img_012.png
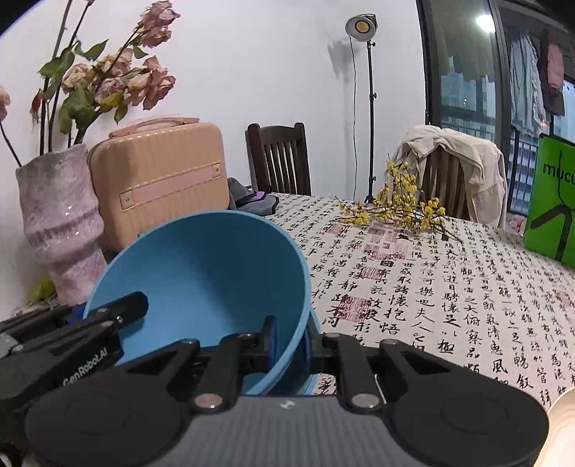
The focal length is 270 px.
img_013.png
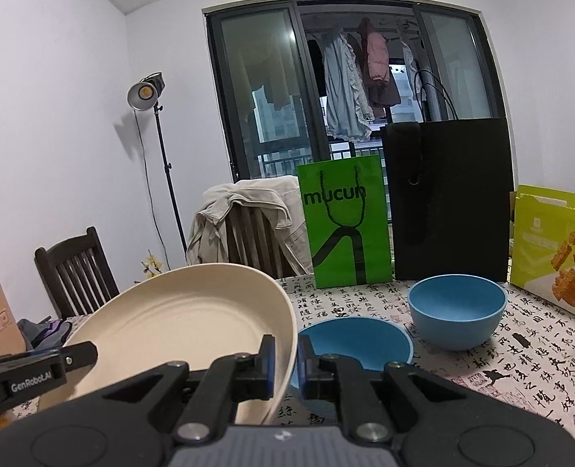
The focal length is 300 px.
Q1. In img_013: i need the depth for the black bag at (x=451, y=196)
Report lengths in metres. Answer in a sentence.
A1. The black bag at (x=451, y=196) appears at a camera distance of 0.55 m.

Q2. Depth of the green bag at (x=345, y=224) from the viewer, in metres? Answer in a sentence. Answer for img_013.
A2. The estimated depth of the green bag at (x=345, y=224) from the camera is 0.64 m.

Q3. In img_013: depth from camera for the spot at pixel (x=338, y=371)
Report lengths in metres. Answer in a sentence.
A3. The distance between the camera and the spot at pixel (x=338, y=371) comes out to 0.09 m.

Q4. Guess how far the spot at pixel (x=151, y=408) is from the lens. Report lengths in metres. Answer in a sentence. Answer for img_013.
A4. Along the camera's viewing axis, the spot at pixel (x=151, y=408) is 0.06 m out.

